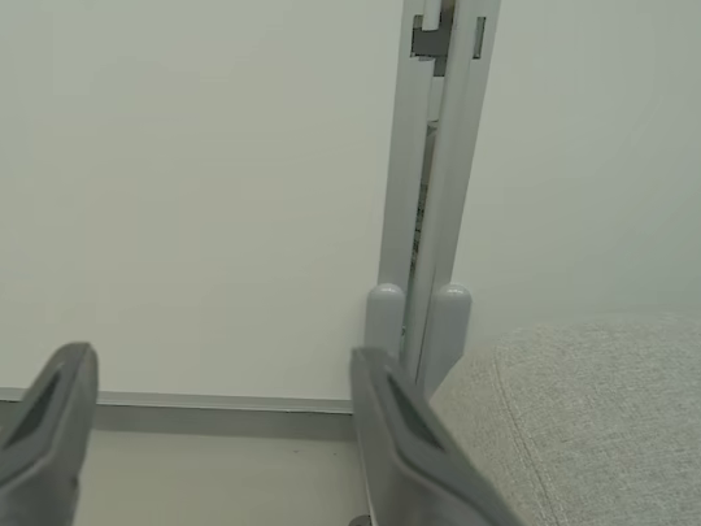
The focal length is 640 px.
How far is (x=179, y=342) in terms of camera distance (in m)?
0.735

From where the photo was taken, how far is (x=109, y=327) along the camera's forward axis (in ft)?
2.354

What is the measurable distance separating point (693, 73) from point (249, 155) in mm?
404

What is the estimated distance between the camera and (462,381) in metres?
0.449

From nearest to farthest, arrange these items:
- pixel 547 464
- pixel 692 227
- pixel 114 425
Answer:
pixel 547 464
pixel 692 227
pixel 114 425

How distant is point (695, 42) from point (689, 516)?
0.486 metres

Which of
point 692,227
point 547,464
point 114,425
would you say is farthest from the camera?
point 114,425

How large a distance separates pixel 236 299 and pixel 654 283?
436 mm

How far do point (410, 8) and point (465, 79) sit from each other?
0.083m

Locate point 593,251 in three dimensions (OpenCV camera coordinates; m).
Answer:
(0.241, -0.010, 0.725)

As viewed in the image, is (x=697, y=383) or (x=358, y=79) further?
(x=358, y=79)

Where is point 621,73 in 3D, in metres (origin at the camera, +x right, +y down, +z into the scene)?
(0.236, -0.168, 0.652)

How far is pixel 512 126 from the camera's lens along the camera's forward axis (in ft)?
2.179

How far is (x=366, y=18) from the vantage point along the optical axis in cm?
61.2

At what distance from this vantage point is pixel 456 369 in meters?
0.478

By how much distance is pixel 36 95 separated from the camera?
0.602 metres

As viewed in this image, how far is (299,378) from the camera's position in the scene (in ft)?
2.520

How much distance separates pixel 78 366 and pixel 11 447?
1.8 cm

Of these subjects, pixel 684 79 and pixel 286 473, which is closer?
pixel 684 79

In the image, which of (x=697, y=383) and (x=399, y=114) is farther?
(x=399, y=114)

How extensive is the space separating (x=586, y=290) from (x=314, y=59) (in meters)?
0.374

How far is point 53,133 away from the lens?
62.0cm

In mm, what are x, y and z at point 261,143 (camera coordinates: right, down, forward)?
(-89, -120, 648)
